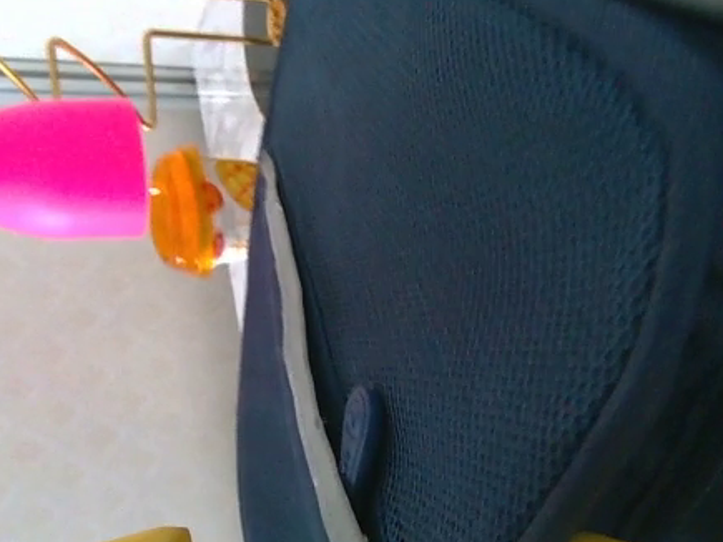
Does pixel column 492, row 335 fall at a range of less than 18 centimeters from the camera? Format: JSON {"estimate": true}
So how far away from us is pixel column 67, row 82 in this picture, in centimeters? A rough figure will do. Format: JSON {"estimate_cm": 76}
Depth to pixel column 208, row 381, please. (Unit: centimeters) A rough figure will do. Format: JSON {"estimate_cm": 77}
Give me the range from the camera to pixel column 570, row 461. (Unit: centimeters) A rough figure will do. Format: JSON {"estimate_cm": 8}
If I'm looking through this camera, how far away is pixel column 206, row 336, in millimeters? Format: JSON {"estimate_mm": 779}
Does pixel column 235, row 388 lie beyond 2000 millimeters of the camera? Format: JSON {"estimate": false}
